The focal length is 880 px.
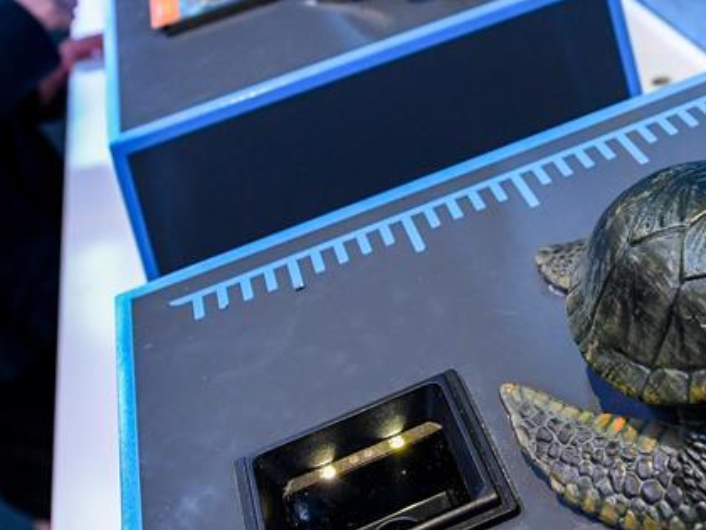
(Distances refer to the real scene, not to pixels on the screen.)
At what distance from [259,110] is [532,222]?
0.33 m

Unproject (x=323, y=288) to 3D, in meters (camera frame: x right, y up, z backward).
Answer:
(-0.02, -0.02, -0.71)

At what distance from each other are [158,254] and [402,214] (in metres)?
0.30

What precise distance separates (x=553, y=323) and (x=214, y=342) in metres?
0.26

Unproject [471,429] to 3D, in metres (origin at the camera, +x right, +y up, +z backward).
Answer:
(0.08, -0.10, -0.56)

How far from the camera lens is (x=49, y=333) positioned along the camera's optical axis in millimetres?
1189

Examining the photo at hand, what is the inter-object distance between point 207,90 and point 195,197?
0.37 ft

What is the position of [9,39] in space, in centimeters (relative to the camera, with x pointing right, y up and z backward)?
(-40, 27, -103)

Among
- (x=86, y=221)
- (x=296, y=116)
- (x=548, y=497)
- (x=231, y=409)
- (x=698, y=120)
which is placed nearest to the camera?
(x=548, y=497)

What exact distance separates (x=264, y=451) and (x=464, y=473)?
0.43 ft

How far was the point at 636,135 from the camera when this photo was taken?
0.76m

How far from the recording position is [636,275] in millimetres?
529

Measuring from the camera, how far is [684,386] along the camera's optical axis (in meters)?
0.49

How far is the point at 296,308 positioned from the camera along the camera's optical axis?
703 millimetres

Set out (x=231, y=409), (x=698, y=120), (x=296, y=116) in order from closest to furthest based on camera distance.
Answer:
1. (x=231, y=409)
2. (x=698, y=120)
3. (x=296, y=116)

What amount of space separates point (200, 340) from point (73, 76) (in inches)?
38.6

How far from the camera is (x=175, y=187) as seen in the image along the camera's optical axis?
91 cm

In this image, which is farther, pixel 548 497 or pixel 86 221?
pixel 86 221

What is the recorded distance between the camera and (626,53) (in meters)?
0.96

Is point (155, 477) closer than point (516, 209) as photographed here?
Yes

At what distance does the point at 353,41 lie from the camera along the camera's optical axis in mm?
936

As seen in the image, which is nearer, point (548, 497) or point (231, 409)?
point (548, 497)

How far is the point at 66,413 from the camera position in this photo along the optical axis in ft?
3.15
